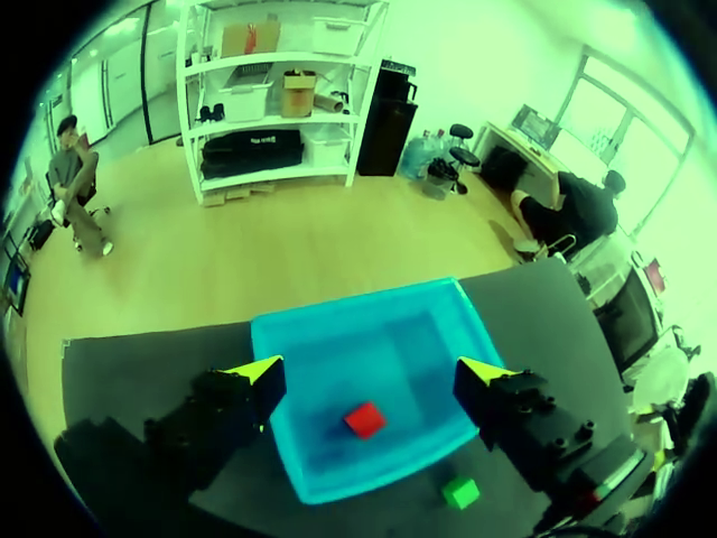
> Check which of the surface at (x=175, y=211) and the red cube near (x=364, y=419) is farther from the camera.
The surface at (x=175, y=211)
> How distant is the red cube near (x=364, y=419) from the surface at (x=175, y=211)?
179.1 cm
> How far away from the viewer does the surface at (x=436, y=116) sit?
169.3 cm
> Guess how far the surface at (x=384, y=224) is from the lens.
152.3 cm
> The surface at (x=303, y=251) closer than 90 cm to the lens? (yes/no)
No
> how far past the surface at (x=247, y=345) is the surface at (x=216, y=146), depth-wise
89.7 cm
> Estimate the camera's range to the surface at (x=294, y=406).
20.7 cm
